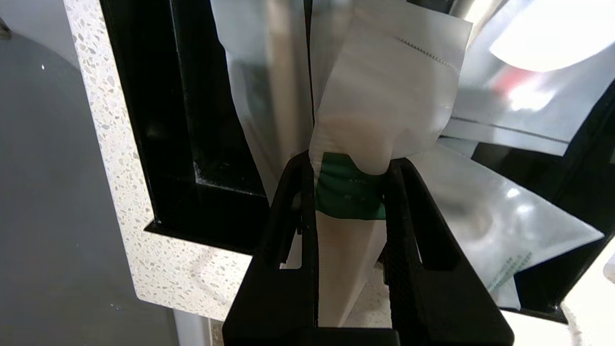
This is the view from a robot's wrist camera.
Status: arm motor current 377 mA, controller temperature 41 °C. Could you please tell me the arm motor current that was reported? It is 377 mA.
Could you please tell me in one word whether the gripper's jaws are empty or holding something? Holding
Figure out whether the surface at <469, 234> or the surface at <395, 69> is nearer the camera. surface at <395, 69>
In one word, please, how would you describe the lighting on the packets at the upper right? Bright
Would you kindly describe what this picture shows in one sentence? A black two-fingered gripper holds a pale packet with a dark green band above a black container of similar packets, which sits on a speckled light surface.
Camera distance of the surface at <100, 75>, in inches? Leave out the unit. 8.1
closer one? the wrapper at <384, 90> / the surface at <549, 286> wrapper at <384, 90>
